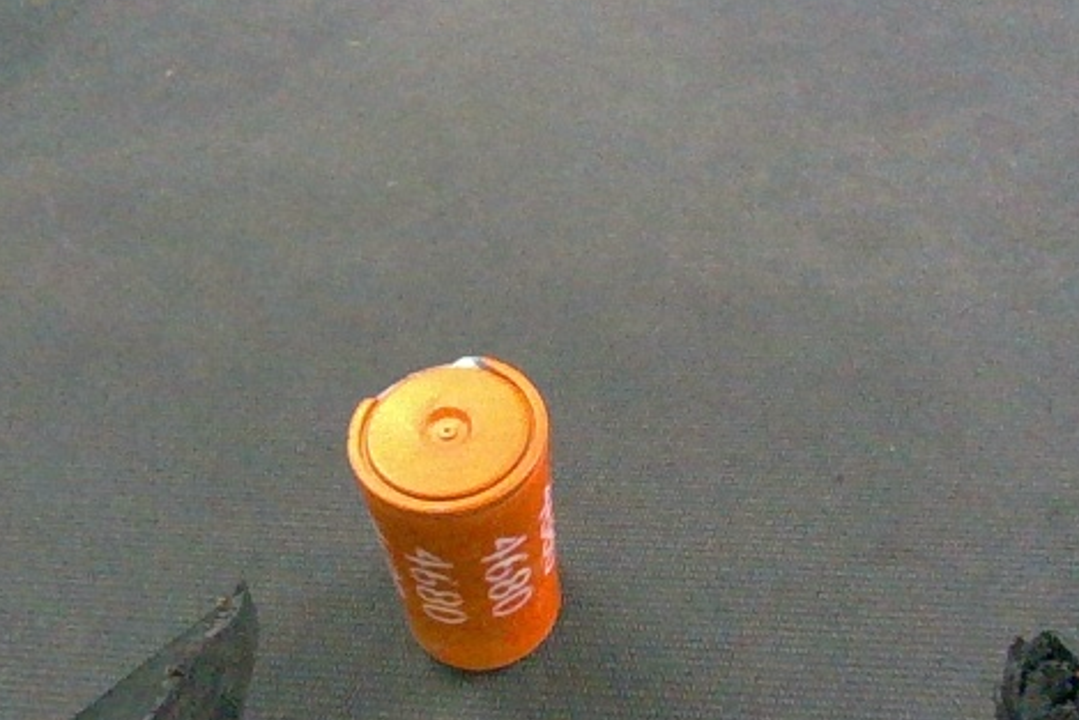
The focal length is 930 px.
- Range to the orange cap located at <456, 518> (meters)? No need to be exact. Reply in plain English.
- Along the camera's viewing axis, the orange cap located at <456, 518> is 0.20 meters out.
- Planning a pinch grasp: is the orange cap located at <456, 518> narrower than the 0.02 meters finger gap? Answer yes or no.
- no
